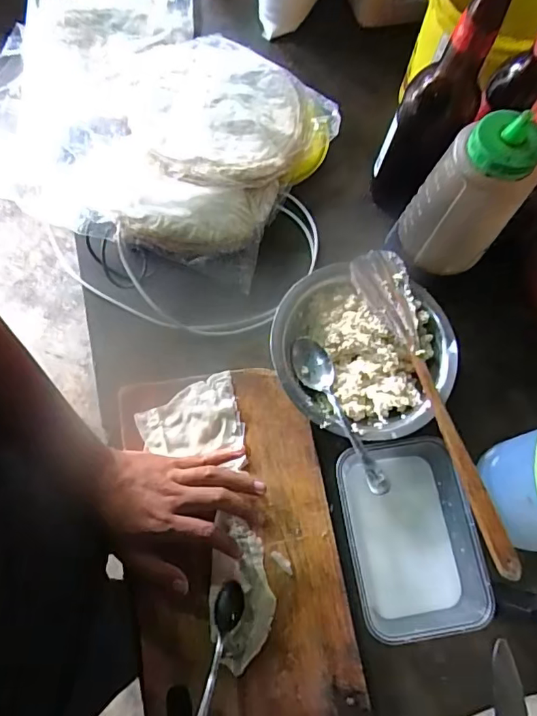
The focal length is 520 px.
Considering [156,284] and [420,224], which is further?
[156,284]

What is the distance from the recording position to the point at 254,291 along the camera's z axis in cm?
60.0

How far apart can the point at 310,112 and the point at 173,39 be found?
0.201 m

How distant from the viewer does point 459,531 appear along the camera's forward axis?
0.513 m

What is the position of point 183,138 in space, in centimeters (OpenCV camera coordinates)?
(-9.8, -25.3, 58.6)

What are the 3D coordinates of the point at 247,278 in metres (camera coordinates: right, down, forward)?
(-0.025, -0.093, 0.597)

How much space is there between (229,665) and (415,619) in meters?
0.176

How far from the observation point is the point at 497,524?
0.476m

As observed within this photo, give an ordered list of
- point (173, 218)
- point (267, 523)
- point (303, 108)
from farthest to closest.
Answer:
1. point (303, 108)
2. point (173, 218)
3. point (267, 523)

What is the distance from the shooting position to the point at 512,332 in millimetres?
567

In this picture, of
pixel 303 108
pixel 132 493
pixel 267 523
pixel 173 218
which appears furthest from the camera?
pixel 303 108

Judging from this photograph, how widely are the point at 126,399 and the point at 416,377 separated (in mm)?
301

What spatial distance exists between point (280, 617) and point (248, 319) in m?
0.304

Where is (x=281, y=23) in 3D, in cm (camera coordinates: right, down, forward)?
(1.7, -45.9, 69.9)

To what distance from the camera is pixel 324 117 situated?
2.148 feet

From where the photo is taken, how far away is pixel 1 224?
1496mm

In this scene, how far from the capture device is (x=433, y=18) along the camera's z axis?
22.71 inches

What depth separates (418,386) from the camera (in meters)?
0.535

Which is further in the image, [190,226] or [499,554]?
[190,226]

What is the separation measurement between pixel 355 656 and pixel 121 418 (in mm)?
311

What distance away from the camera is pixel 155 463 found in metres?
0.488

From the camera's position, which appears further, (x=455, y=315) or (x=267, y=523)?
(x=455, y=315)

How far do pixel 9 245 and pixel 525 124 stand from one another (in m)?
1.446
